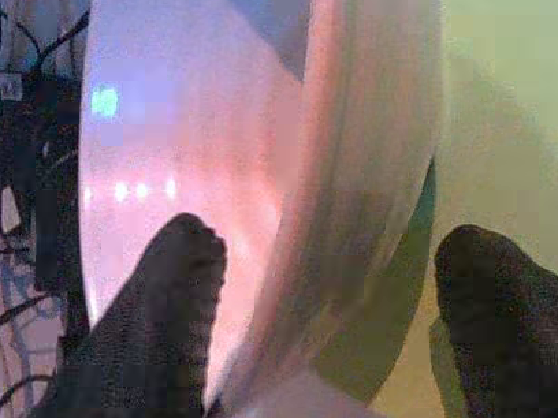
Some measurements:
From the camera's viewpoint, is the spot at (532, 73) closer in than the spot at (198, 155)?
Yes
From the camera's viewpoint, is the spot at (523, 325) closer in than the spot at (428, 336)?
Yes
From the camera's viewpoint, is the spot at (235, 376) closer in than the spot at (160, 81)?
Yes
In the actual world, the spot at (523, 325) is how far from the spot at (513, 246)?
The distance separating the spot at (523, 325) and the spot at (513, 246) is roughly 2.2 centimeters.
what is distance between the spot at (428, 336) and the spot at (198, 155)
The estimated distance from the spot at (198, 155) to the spot at (428, 336) is 11.4 centimeters.
